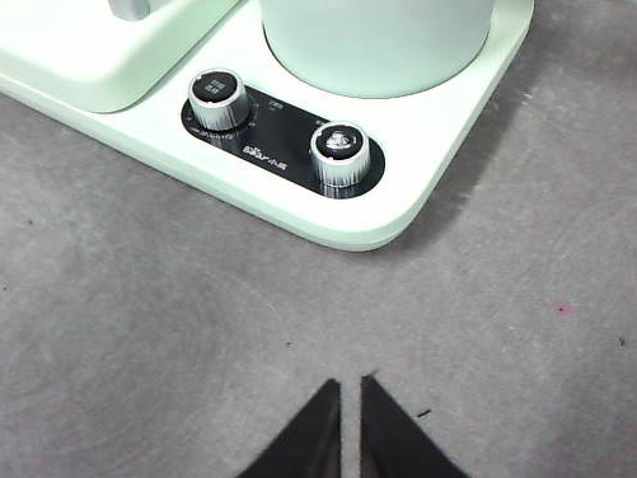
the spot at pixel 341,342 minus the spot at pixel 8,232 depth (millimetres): -59
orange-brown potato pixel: Not in view
